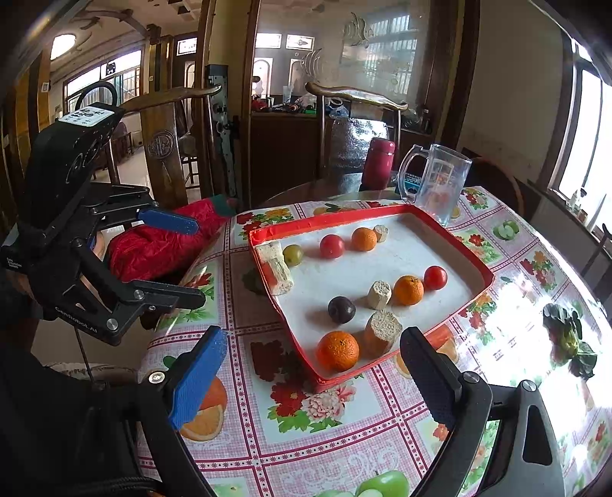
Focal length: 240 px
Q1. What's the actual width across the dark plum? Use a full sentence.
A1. The physical width of the dark plum comes out to 25 millimetres.

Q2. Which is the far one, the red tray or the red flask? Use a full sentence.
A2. Of the red tray and the red flask, the one sitting further away is the red flask.

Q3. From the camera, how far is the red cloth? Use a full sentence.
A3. The red cloth appears at a camera distance of 554 millimetres.

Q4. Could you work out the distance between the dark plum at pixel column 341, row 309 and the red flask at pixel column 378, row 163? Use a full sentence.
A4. The distance of the dark plum from the red flask is about 448 millimetres.

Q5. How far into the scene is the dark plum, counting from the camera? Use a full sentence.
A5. The distance between the camera and the dark plum comes out to 219 millimetres.

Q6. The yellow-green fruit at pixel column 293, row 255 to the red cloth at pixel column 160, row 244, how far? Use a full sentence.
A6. The direct distance between the yellow-green fruit and the red cloth works out to 490 millimetres.

